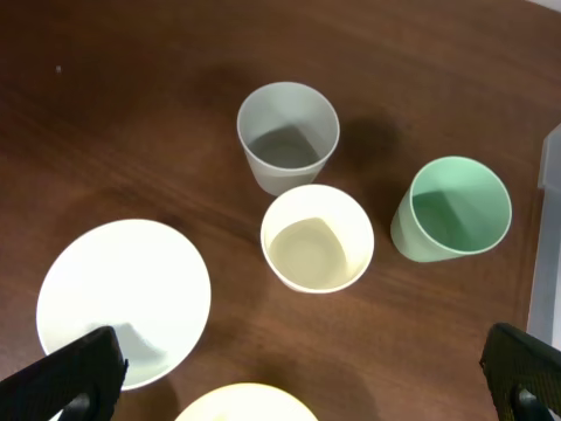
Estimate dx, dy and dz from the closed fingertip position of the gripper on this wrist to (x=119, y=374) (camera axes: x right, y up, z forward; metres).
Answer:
(-0.046, -0.007, 0.003)

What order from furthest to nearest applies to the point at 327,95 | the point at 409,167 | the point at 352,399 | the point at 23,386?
the point at 327,95, the point at 409,167, the point at 352,399, the point at 23,386

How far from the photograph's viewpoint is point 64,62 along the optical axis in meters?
0.403

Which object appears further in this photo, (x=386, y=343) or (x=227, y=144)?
(x=227, y=144)

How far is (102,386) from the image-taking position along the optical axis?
0.089 meters

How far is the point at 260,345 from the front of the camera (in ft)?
1.035

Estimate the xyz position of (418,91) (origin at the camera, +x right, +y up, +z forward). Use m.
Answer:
(0.151, 0.130, 0.404)

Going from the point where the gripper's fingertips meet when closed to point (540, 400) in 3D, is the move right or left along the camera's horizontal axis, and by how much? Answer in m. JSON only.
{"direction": "right", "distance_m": 0.046}

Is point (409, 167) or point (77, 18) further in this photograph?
point (77, 18)

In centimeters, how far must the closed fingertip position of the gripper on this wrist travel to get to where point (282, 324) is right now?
23.5

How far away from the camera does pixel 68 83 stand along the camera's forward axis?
39.5 centimetres

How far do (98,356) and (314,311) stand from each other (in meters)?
0.254

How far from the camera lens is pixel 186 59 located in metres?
0.408

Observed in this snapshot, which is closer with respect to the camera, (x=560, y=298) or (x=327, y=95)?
(x=560, y=298)

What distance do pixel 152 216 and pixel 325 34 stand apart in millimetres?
274

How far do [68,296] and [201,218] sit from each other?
4.69 inches

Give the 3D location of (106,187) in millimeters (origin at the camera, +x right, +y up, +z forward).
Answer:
(-158, 21, 358)

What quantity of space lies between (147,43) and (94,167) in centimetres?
15.0

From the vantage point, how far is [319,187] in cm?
27.0

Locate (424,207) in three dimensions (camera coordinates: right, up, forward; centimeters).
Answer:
(13.5, 0.3, 34.7)

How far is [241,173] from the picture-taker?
14.41 inches

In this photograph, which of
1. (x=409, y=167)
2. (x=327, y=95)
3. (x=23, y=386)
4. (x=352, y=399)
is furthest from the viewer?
(x=327, y=95)

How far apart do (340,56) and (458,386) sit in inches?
13.64

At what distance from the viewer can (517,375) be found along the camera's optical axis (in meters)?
0.078

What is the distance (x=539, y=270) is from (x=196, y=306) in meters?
0.310

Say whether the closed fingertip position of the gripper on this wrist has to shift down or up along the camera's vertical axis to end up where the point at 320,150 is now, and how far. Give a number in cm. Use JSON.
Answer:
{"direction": "up", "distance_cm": 8.7}

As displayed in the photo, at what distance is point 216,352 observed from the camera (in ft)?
1.028
